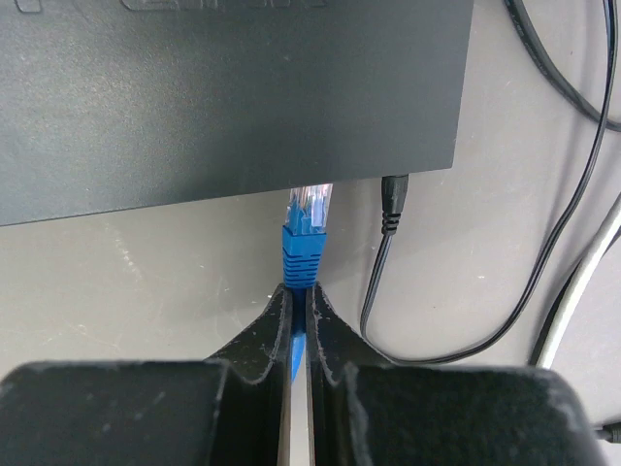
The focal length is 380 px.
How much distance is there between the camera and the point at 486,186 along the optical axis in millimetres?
155

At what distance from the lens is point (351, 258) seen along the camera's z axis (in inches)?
6.03

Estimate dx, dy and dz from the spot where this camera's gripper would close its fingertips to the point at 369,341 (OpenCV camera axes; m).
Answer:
(0.031, 0.029, 0.028)

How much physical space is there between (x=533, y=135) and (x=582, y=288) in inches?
3.69

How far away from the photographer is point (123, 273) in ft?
0.43

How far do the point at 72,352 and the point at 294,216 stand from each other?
0.10 m

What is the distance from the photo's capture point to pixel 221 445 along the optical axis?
0.03 metres

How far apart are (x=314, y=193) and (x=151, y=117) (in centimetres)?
5.2

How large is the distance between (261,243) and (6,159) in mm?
78

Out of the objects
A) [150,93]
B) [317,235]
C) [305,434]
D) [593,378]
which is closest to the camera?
[305,434]

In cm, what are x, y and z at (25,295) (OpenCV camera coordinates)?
(-9.4, 2.0, 12.4)

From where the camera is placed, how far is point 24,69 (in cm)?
7.5

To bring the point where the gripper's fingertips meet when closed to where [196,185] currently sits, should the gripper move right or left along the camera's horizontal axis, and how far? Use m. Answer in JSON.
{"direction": "left", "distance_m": 0.025}

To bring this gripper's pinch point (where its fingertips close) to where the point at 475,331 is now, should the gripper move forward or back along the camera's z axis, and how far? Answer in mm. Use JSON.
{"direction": "forward", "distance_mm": 45}

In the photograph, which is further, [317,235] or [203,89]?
[317,235]

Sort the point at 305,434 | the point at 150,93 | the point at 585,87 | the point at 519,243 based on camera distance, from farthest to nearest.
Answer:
1. the point at 519,243
2. the point at 585,87
3. the point at 150,93
4. the point at 305,434

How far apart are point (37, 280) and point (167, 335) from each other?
0.156ft

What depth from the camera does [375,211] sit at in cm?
14.6

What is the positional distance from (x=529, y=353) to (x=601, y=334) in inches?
2.04

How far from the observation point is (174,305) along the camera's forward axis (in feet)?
0.46

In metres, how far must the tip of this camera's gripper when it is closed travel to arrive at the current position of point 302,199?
0.04

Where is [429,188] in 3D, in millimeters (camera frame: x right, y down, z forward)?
(46, -19, 148)

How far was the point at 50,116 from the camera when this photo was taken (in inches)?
3.14

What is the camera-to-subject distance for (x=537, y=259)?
183 millimetres

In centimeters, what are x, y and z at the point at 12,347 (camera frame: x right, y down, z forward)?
(-10.4, 3.9, 13.1)

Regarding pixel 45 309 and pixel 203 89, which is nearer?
pixel 203 89
